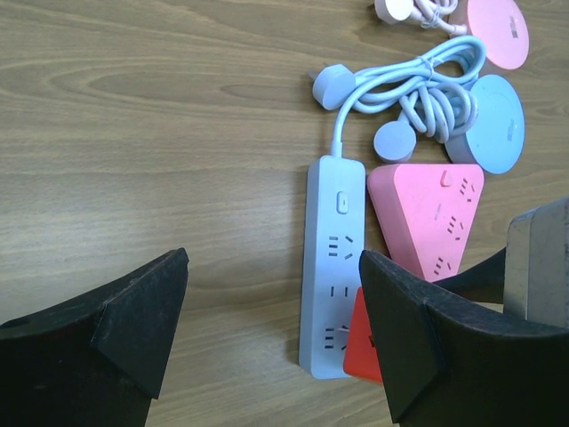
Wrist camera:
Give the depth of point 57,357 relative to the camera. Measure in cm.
6.5
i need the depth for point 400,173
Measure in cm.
27.9
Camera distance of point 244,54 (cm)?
29.5
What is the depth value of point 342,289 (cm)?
27.2
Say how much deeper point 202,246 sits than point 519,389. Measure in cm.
20.9
